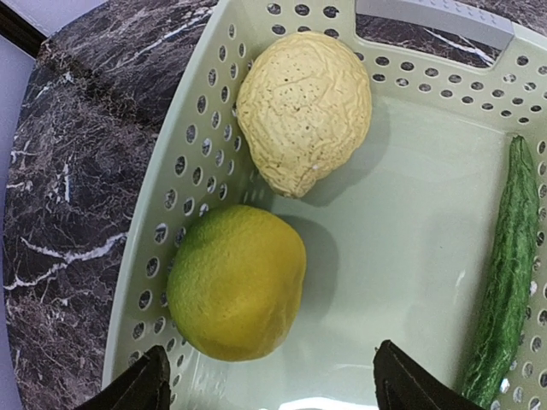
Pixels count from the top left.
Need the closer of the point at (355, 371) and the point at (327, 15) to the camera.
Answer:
The point at (327, 15)
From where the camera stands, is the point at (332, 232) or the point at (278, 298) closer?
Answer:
The point at (278, 298)
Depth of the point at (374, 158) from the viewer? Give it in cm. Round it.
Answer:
~17 centimeters
